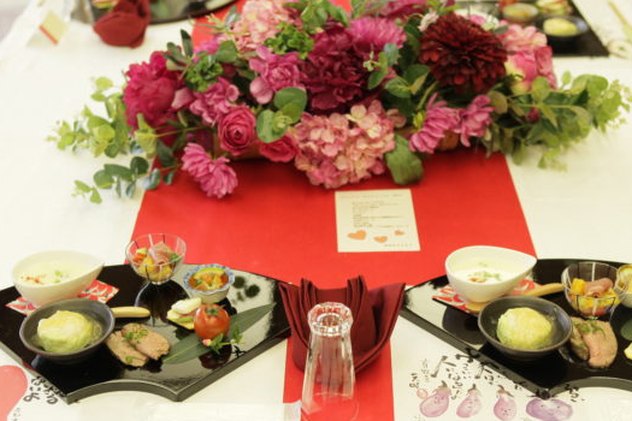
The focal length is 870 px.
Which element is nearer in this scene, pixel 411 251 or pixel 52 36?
pixel 411 251

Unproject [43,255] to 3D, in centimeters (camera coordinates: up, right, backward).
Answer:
(-7, -40, -127)

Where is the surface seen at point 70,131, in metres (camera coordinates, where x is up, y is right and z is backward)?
(0.15, -0.47, -1.67)

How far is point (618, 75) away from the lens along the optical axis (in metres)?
1.94

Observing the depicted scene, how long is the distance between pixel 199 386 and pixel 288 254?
0.36m

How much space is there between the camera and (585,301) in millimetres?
1171

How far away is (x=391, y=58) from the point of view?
57.3 inches

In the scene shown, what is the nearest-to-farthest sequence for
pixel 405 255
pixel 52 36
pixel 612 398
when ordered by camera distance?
pixel 612 398, pixel 405 255, pixel 52 36

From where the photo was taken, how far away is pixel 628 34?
209 centimetres

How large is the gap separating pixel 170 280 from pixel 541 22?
1.28m

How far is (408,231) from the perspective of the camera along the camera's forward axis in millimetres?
1445

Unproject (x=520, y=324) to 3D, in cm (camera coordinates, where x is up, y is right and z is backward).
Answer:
(-14, 26, -110)

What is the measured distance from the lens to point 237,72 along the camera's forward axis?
60.5 inches

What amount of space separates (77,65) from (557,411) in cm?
145

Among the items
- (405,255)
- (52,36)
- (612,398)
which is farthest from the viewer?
(52,36)

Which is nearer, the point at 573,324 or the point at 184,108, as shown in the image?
the point at 573,324

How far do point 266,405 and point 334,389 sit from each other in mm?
93

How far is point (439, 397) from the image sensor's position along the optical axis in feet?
3.57

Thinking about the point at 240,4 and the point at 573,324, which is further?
the point at 240,4

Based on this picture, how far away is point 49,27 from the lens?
2.13m

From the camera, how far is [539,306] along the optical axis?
1152mm

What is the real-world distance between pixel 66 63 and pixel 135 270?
99cm

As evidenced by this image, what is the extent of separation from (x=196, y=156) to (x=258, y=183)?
0.13m
